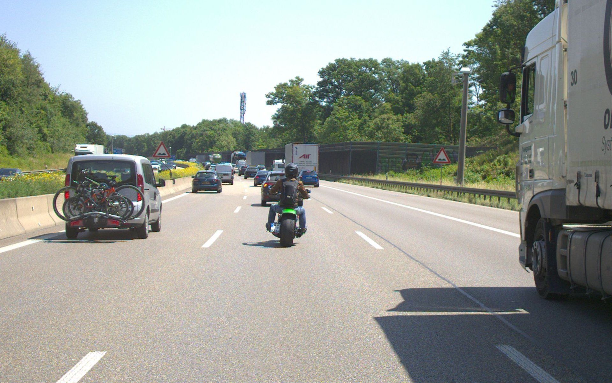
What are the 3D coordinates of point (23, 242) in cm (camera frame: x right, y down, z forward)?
(-570, 109, 2220)

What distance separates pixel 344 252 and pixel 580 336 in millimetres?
10339

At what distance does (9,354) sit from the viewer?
8.97 metres

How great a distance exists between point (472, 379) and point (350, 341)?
1945mm

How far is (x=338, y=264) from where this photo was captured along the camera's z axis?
58.3ft

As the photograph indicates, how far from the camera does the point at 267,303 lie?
495 inches

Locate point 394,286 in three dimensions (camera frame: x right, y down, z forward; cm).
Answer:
(120, 130, 1448)

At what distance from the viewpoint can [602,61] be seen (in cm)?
1059

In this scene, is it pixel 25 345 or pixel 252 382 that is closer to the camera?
pixel 252 382

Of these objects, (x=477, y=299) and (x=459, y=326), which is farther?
(x=477, y=299)

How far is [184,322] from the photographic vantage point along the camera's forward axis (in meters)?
10.9

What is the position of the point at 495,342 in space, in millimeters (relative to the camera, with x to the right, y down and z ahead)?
(1716, 1382, 9789)

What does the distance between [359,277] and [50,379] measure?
8.26m

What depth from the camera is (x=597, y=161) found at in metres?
10.8

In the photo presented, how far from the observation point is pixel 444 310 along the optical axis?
12.2 metres

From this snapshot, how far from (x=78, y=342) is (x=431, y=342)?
3.12m

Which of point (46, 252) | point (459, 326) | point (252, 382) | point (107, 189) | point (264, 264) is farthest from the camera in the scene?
point (107, 189)

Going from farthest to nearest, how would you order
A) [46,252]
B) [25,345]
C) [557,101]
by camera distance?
[46,252] → [557,101] → [25,345]

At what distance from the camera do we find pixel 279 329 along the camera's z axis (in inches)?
410

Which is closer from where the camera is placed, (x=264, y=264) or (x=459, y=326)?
(x=459, y=326)

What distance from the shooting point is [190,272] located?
53.0ft

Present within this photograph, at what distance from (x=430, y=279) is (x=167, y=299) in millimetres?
4304

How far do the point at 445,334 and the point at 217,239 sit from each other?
1351 centimetres
